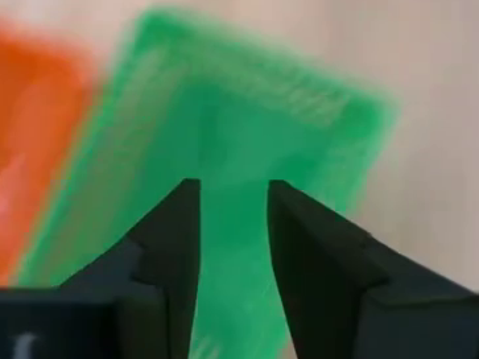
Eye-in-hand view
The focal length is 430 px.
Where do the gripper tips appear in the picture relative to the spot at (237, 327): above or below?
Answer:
Above.
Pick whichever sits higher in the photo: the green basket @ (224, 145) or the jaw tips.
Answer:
The green basket @ (224, 145).
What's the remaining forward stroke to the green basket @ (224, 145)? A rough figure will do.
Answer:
5 in.
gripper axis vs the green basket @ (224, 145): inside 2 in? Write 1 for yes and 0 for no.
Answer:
1
